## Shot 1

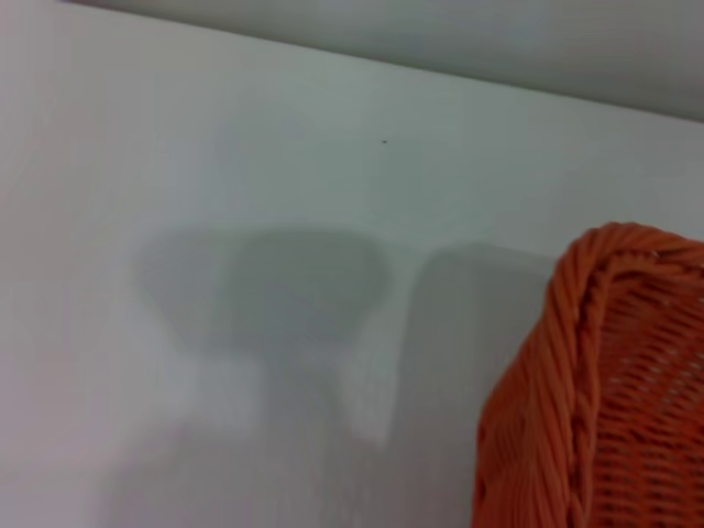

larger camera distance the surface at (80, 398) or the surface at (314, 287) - The surface at (314, 287)
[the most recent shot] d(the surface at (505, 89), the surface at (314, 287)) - 15.6 centimeters
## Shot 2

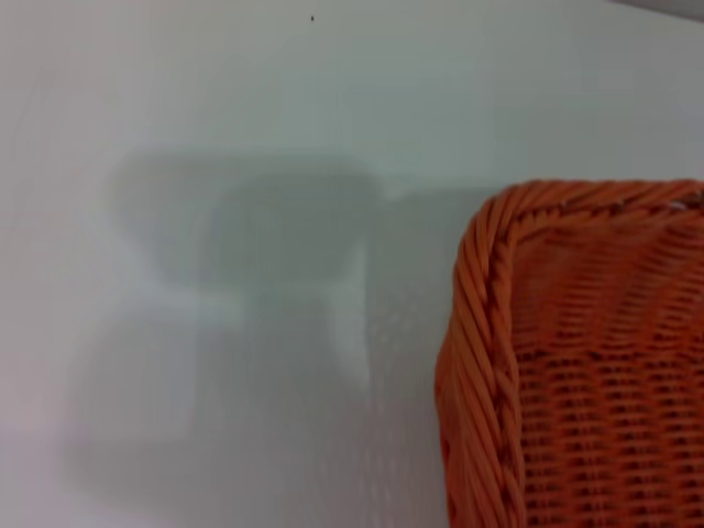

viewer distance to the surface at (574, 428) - 26.2 centimeters
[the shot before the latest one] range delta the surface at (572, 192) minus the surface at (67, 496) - 10.2 centimeters
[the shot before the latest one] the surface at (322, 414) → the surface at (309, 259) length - 6.6 centimeters
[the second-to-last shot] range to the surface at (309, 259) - 28.5 centimeters
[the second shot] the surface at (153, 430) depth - 22.5 centimeters
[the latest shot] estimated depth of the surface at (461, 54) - 30.8 centimeters
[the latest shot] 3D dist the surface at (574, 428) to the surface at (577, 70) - 16.9 centimeters
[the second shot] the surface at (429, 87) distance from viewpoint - 29.8 centimeters
